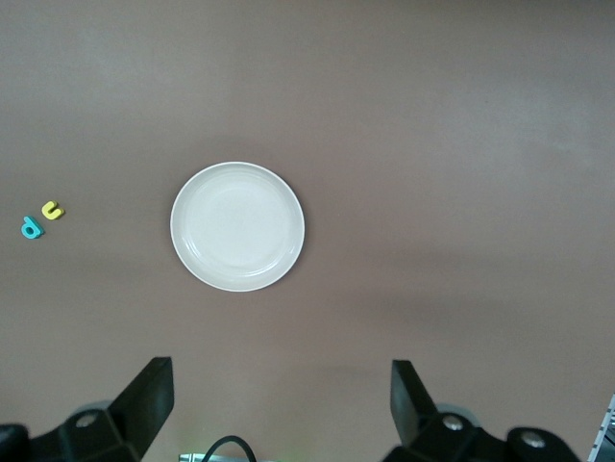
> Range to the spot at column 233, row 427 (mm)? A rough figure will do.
663
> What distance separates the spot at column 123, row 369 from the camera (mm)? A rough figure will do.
628
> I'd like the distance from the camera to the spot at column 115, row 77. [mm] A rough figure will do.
526
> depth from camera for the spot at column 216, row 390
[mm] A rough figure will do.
644
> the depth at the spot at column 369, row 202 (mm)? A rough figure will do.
581
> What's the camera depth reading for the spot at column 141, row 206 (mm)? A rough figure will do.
569
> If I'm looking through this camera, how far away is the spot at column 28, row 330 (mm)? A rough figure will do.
606
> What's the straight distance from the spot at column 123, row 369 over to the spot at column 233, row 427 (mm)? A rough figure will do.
219
